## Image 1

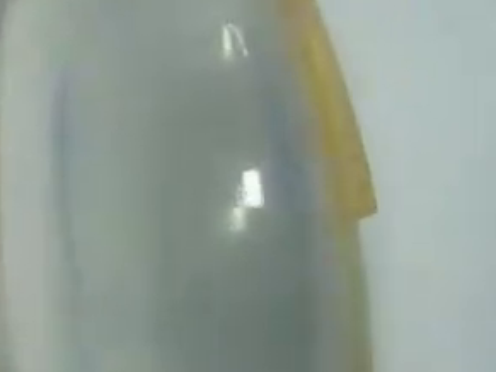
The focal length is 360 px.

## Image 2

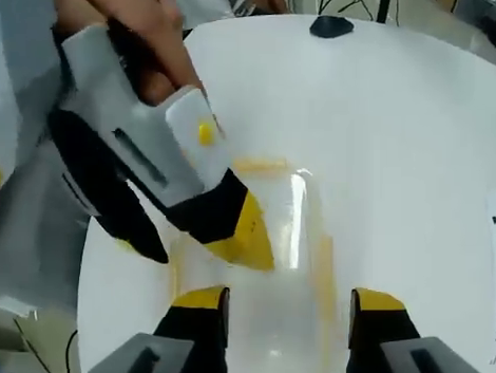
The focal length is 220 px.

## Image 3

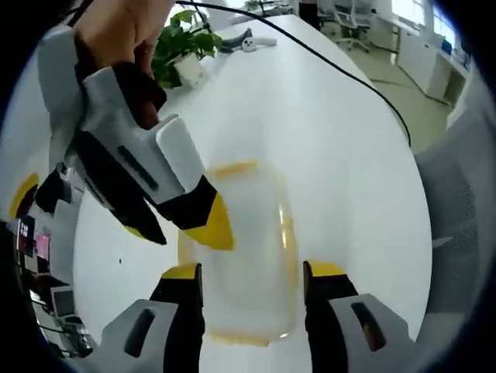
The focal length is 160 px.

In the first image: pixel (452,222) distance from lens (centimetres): 15.1
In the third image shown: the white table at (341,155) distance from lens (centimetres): 21.7
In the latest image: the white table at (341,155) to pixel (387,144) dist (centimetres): 9.7
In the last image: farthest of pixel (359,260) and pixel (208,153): pixel (208,153)
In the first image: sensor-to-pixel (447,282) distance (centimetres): 14.6
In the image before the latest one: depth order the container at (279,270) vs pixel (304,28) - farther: pixel (304,28)
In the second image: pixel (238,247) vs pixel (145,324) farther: pixel (145,324)
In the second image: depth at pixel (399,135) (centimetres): 24.0
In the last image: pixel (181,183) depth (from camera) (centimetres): 6.4
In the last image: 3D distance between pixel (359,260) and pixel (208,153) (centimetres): 29.5
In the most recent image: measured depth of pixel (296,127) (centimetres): 26.1
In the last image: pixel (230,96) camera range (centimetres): 35.6
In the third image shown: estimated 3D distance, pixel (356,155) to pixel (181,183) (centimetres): 24.1
